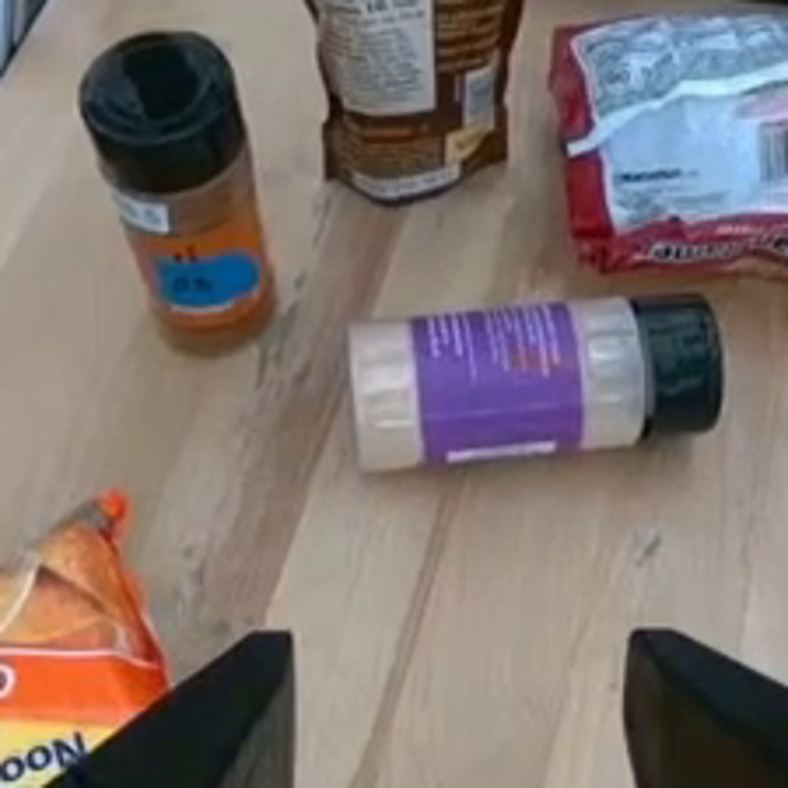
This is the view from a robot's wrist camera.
- To centre the purple-labelled shaker in the photo, should the camera be panned left or right?
- right
- In Hebrew reading order, which of the purple-labelled shaker or the orange spice bottle at (183, 183) would be read last?
- the orange spice bottle
- In a left-to-right scan of the image, is the orange spice bottle at (183, 183) met before or after the midpoint?
- before
- Reading the photo as a north-up map, which of the orange spice bottle at (183, 183) or the purple-labelled shaker would you reach first when walking in from its northern edge?
- the orange spice bottle
